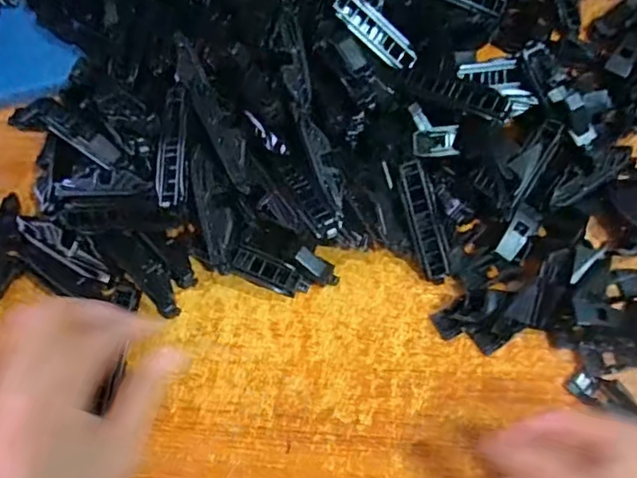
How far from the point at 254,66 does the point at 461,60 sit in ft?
0.492

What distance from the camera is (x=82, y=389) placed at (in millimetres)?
246

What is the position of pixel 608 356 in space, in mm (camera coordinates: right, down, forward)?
(172, 70, 326)

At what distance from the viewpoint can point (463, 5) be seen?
0.434 meters

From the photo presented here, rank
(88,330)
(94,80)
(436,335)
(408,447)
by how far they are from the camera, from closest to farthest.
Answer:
(88,330) < (408,447) < (436,335) < (94,80)

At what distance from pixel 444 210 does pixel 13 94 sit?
340 millimetres

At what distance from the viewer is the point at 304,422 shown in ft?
1.041

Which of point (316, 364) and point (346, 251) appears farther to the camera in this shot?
point (346, 251)

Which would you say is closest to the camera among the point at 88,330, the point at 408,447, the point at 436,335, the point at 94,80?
the point at 88,330

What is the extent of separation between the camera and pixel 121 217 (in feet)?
1.179

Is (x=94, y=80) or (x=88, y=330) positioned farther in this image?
(x=94, y=80)

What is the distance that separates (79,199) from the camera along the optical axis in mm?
364

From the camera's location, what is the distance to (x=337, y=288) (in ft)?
1.172

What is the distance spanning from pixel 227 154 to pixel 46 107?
0.536 feet

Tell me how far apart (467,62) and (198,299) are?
0.252 m

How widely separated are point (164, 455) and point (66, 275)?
0.427 feet

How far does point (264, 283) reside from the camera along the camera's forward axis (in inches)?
13.84

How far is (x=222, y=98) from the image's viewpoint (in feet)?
1.159

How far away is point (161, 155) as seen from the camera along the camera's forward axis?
351mm

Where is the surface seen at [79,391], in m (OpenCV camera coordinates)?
(-0.106, 0.068, 0.244)

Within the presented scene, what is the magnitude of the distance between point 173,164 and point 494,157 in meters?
0.201

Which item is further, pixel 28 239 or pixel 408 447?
pixel 28 239

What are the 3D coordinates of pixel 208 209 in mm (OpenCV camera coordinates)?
(-66, -17, 339)
